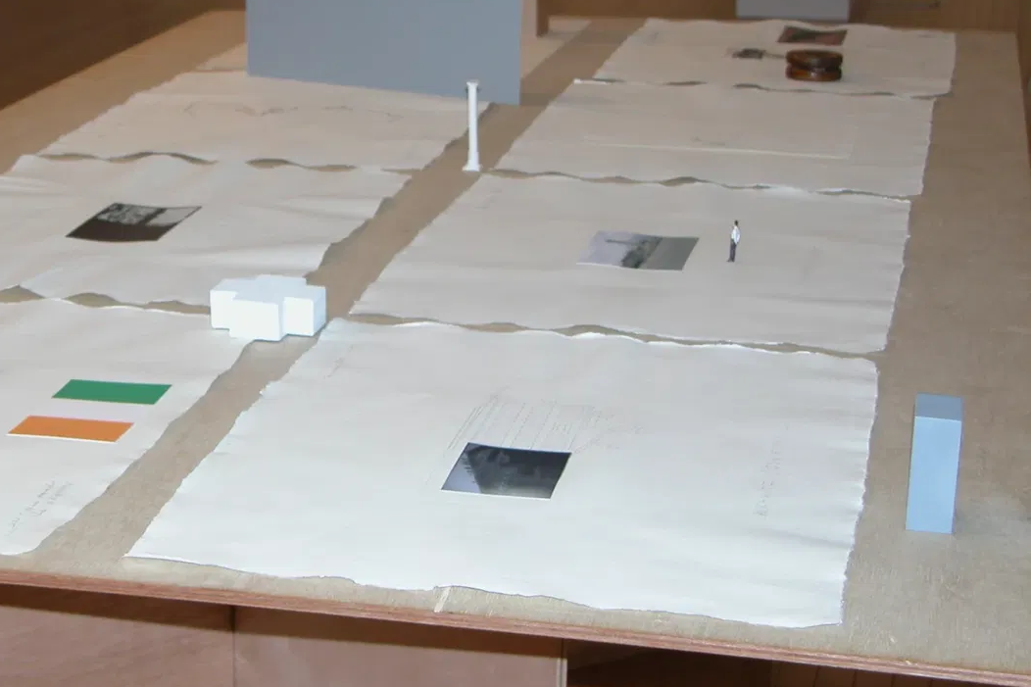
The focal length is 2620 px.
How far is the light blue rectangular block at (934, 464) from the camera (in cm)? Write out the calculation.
Edge pixels: (941, 394), (928, 532)
Actual size ≈ 11.5 cm
Apparent size = √((941 − 928)² + (532 − 394)²) = 139 px
Distance = focal length × actual size / apparent size = 2620 × 11.5 / 139 = 216.8 cm
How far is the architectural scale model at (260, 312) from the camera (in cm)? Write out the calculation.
Edge pixels: (210, 308), (327, 308)
Actual size ≈ 12.5 cm
Apparent size = 327 − 210 = 117 px
Distance = focal length × actual size / apparent size = 2620 × 12.5 / 117 = 279.9 cm
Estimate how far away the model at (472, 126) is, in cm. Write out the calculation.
Edge pixels: (472, 80), (472, 173)
Actual size ≈ 12.7 cm
Apparent size = 173 − 80 = 93 px
Distance = focal length × actual size / apparent size = 2620 × 12.7 / 93 = 357.8 cm
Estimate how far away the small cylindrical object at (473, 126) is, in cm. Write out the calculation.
Edge pixels: (472, 80), (472, 172)
Actual size ≈ 12.6 cm
Apparent size = 172 − 80 = 92 px
Distance = focal length × actual size / apparent size = 2620 × 12.6 / 92 = 358.8 cm
